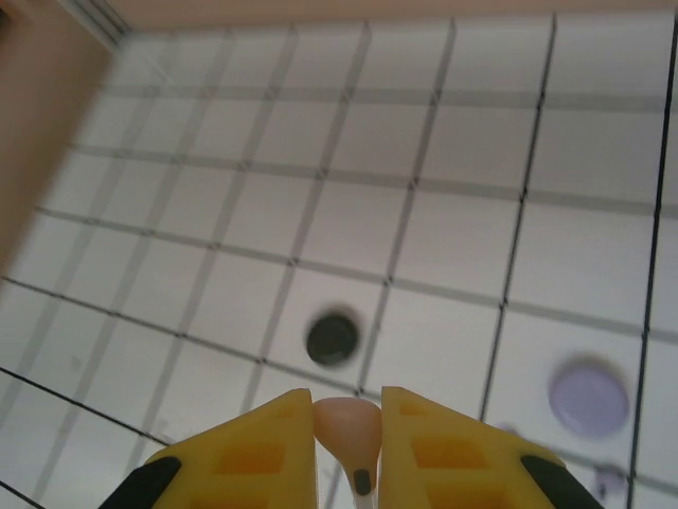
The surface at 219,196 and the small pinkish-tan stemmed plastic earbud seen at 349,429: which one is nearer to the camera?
The small pinkish-tan stemmed plastic earbud seen at 349,429
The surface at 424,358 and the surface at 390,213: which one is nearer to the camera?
The surface at 424,358
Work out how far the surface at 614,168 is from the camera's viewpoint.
350 mm
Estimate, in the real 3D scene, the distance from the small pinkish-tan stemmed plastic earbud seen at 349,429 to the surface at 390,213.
329 mm
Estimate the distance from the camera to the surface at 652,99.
359 mm
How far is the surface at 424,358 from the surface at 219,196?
289 mm
